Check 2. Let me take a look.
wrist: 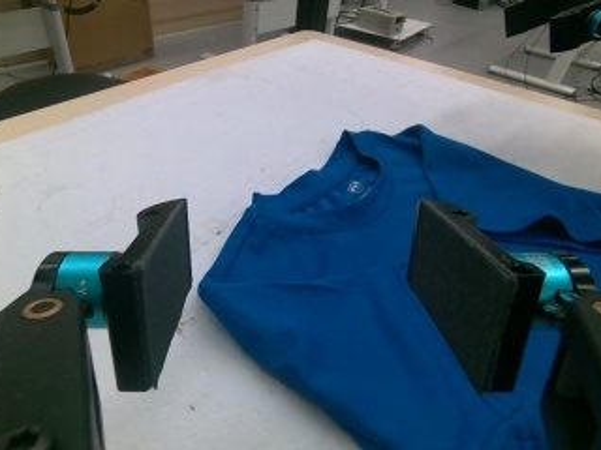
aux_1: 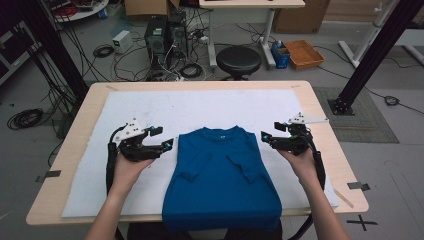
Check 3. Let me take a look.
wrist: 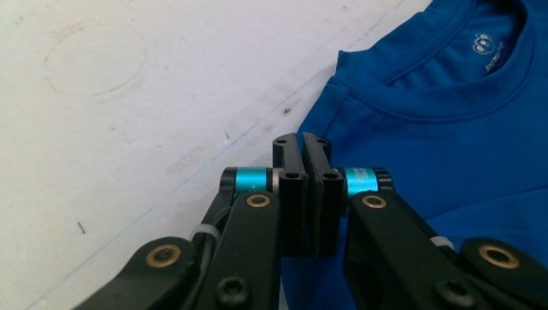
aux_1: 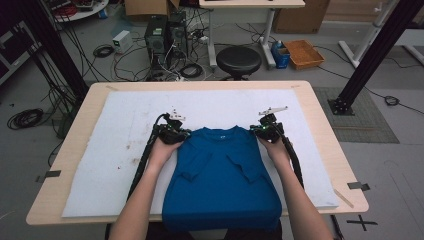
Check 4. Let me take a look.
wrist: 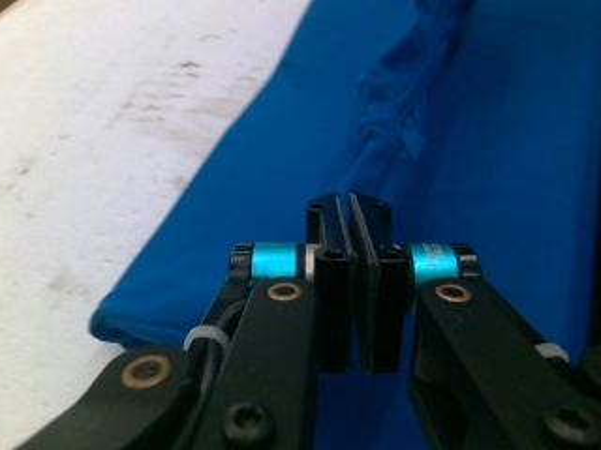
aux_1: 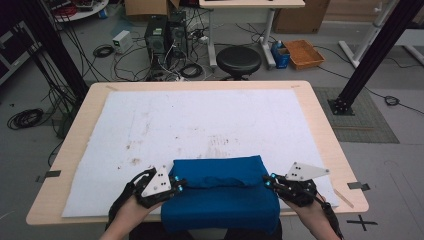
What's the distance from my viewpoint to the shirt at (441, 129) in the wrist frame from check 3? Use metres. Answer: 0.124
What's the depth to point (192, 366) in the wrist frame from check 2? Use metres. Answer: 0.190
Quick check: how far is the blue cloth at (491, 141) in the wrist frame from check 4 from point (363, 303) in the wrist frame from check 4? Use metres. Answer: 0.137
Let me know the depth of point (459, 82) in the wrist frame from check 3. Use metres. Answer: 0.134
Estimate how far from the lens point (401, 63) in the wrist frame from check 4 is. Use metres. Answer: 0.189
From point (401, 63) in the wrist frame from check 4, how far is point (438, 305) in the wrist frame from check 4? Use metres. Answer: 0.149
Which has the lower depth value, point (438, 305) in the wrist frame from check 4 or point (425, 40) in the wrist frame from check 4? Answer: point (438, 305) in the wrist frame from check 4
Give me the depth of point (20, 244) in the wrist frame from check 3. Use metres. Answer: 0.102
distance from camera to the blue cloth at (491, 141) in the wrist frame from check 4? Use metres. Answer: 0.187
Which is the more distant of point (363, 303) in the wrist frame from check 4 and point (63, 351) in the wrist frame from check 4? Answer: point (63, 351) in the wrist frame from check 4
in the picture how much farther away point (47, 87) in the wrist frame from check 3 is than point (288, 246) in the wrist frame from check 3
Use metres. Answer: 0.048
